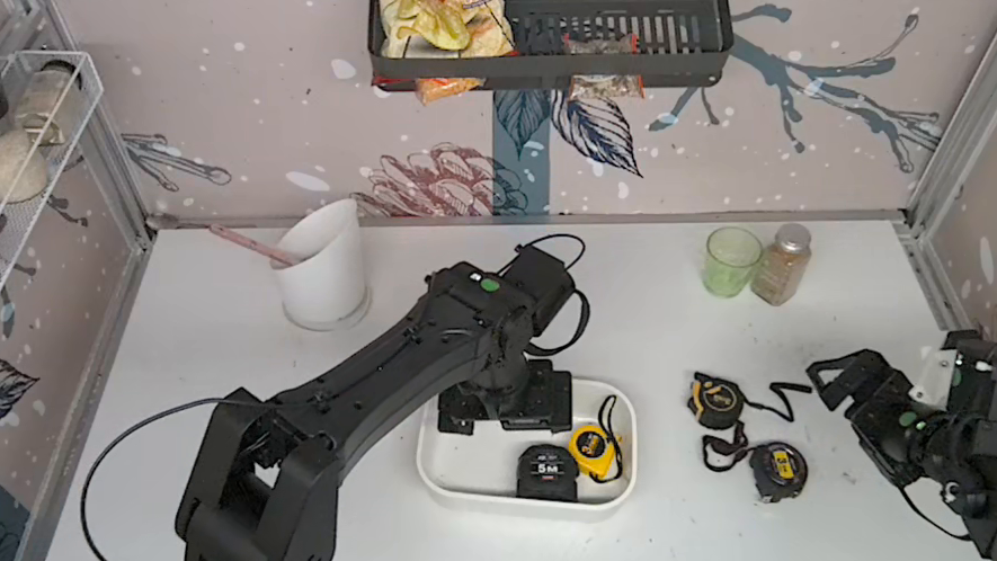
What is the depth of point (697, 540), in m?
0.914
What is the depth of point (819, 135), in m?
1.203
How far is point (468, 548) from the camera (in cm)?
91.7
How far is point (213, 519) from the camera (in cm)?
53.2
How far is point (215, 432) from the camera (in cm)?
52.9
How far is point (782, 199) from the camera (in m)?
1.268
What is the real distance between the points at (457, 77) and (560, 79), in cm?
11.5
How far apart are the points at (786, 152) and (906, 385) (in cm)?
56.1
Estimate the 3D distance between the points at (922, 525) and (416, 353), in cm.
46.1
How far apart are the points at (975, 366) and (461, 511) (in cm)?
54.1
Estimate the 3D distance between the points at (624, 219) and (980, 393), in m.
0.667
